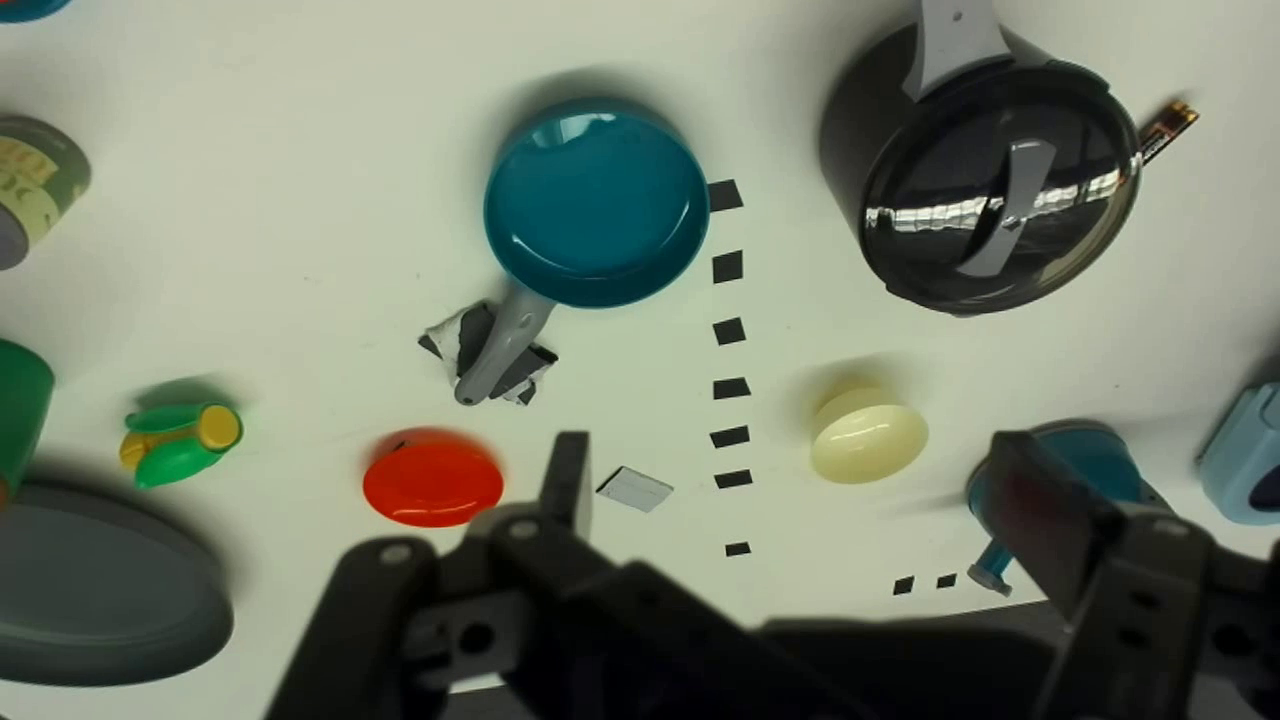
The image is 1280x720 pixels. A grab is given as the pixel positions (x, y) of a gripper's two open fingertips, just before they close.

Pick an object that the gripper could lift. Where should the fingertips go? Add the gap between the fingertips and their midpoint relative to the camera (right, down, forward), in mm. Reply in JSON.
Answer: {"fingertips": [[798, 442], [918, 396]], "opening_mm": 90, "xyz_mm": [154, 43, 527]}

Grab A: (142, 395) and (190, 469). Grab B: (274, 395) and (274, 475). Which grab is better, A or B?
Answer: A

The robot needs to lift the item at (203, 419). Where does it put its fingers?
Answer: [[139, 390], [227, 470]]

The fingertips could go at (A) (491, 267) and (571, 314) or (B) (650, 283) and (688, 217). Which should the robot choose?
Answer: A

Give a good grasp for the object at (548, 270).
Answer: [[574, 317], [576, 238]]

